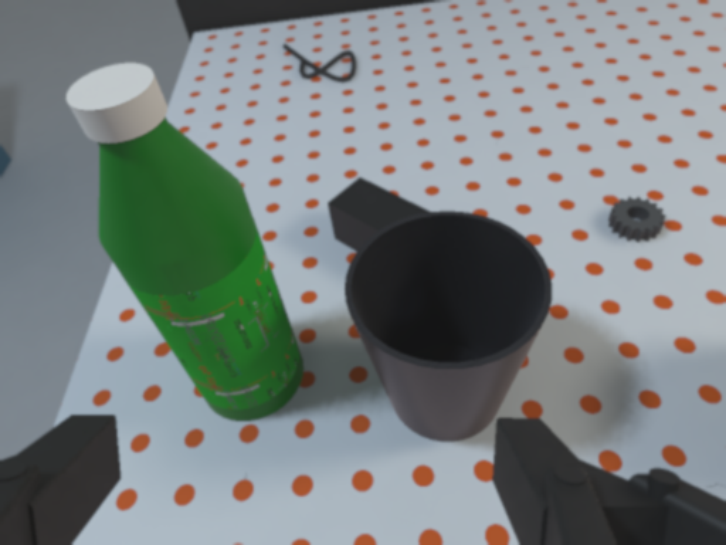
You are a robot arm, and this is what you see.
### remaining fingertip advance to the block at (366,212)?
The approach depth from the fingertips to the block at (366,212) is about 26.0cm.

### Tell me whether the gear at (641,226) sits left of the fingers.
nope

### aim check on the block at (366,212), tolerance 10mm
nope

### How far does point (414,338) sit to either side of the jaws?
Lining my fingers up with point (414,338) takes a sideways move of 4.3cm right.

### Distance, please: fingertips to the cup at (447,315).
The straight-line distance between the gripper tips and the cup at (447,315) is 20.7cm.

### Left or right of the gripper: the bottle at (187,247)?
Relative to the gripper, the bottle at (187,247) is on the left.

